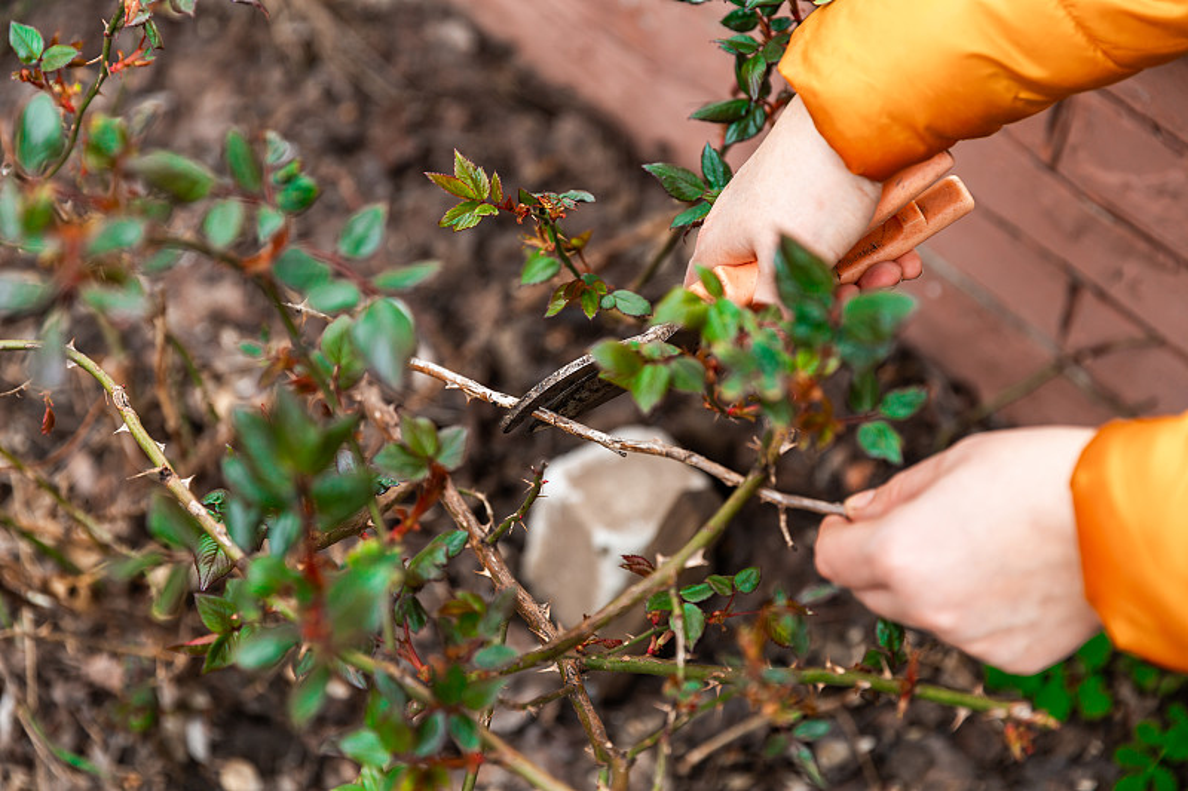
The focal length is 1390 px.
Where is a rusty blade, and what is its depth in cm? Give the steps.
Location: (575, 386)
Opposite edges: (502, 428), (679, 327)
Apparent size = sqrt((679 - 502)^2 + (428 - 327)^2) = 204 px
Actual size: about 6.8 cm
Depth = focal length * actual size / apparent size = 1390 * 6.8 / 204 = 46.3 cm
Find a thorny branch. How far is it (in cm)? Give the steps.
Location: (622, 444)
Opposite edges: (409, 367), (839, 515)
Apparent size = sqrt((839 - 409)^2 + (515 - 367)^2) = 455 px
Actual size: about 14.6 cm
Depth = focal length * actual size / apparent size = 1390 * 14.6 / 455 = 44.6 cm
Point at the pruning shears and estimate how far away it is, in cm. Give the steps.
Location: (881, 241)
Opposite edges: (502, 423), (961, 183)
Apparent size = sqrt((961 - 502)^2 + (423 - 183)^2) = 518 px
Actual size: about 17.9 cm
Depth = focal length * actual size / apparent size = 1390 * 17.9 / 518 = 48.0 cm
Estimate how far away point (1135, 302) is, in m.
0.671
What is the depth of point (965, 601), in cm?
41.1
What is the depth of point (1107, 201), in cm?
64.6
